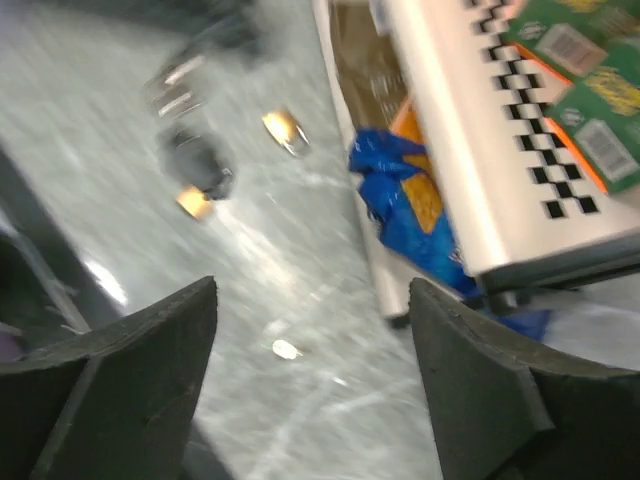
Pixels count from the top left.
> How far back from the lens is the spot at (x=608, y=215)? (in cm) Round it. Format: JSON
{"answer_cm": 25}
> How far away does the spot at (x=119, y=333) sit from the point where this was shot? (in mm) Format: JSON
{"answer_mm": 91}
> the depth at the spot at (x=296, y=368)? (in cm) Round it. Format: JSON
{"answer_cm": 41}
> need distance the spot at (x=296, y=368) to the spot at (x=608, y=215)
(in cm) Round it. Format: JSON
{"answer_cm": 31}
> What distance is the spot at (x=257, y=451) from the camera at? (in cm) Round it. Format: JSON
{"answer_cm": 38}
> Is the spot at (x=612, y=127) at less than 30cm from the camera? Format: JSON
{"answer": true}
